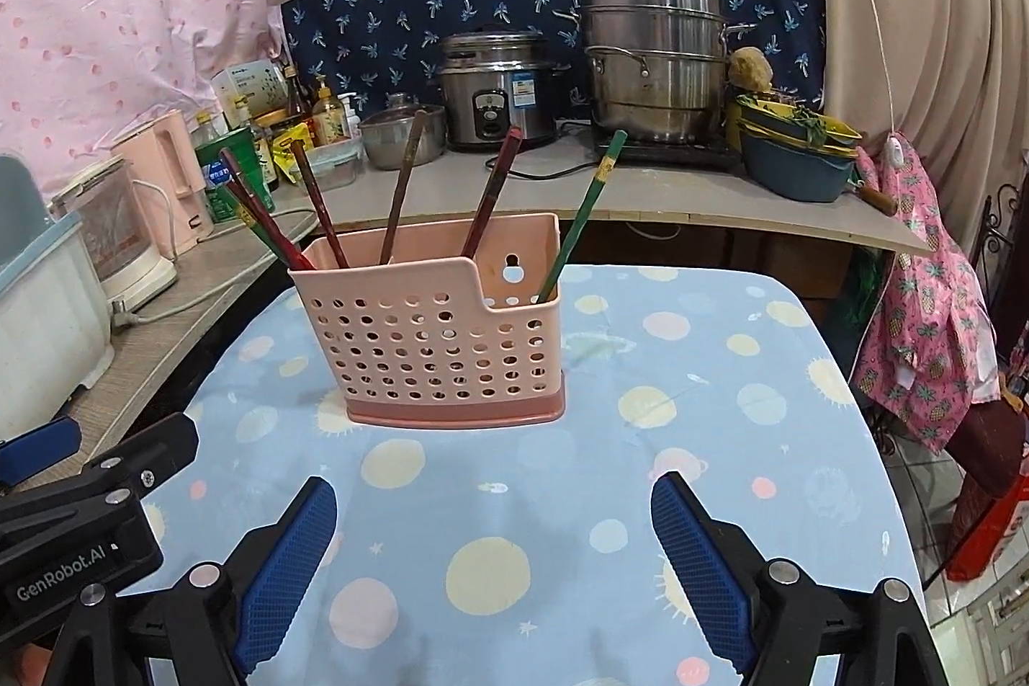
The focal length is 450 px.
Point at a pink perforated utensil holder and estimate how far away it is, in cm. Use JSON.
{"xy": [434, 339], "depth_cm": 30.5}
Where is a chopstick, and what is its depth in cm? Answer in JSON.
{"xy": [618, 137], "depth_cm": 26.2}
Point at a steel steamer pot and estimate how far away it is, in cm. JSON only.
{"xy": [654, 34], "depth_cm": 56.2}
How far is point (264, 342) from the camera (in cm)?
48.6
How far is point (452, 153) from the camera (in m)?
0.902
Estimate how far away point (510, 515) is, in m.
0.289
